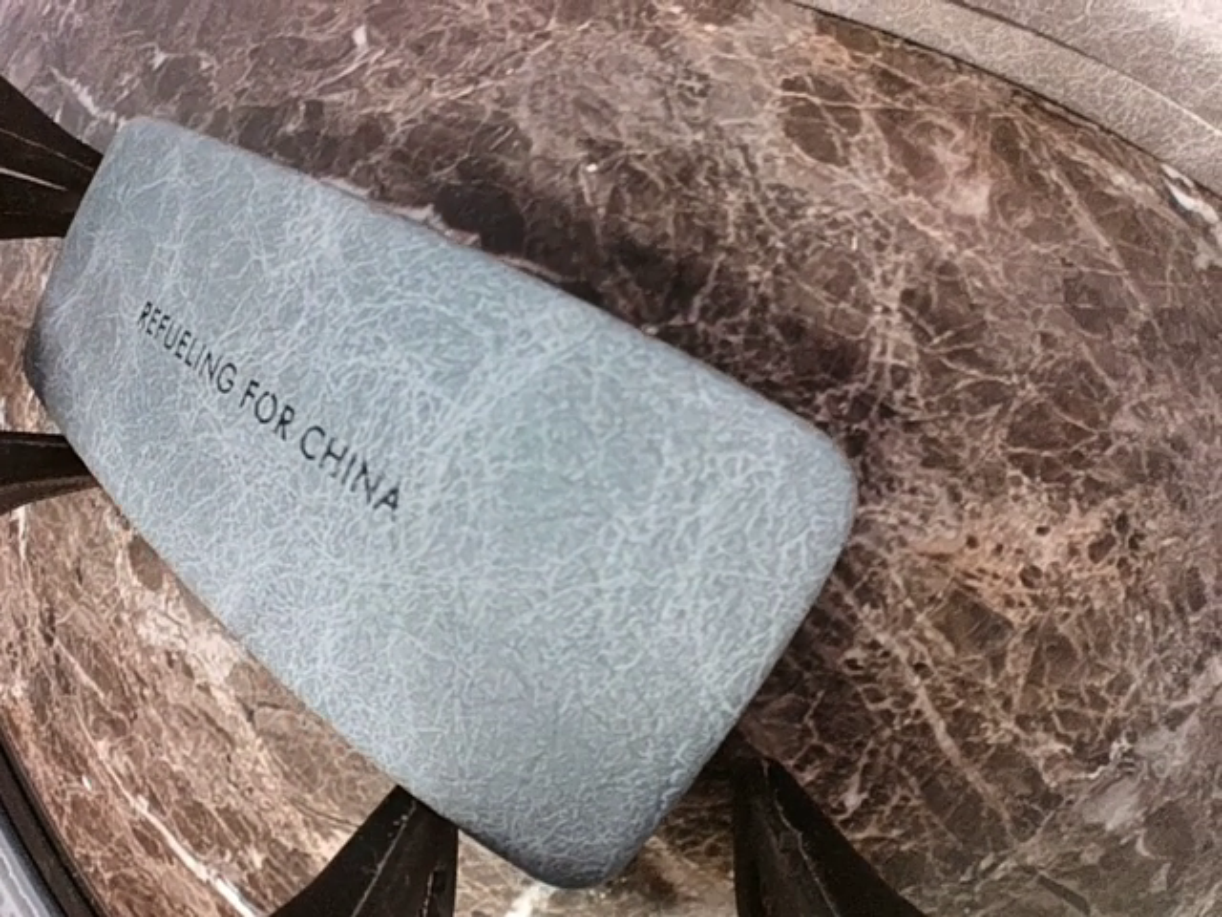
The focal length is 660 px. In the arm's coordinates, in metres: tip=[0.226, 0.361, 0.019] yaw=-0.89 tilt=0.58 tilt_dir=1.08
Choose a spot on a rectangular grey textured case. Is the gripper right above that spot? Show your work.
Rectangular grey textured case: pixel (520, 543)
Spot straight below the gripper: (595, 792)
Gap right in the picture: about -0.001 m
Gap up in the picture: about 0.041 m
Picture right, in the arm's axes = (cos(yaw), sin(yaw)) = (cos(-0.89), sin(-0.89)) = (0.629, -0.777)
Picture up, in the arm's axes = (-sin(yaw), cos(yaw)) = (0.777, 0.629)
Move = gap right * picture right + gap up * picture up = -0.001 * (0.629, -0.777) + 0.041 * (0.777, 0.629) = (0.031, 0.027) m
Target = tip + move = (0.226, 0.361) + (0.031, 0.027) = (0.257, 0.388) m
Length of the move = sqrt(0.031^2 + 0.027^2) = 0.041 m
Lined up (within 0.02 m)? 0.041 >= 0.02, so no
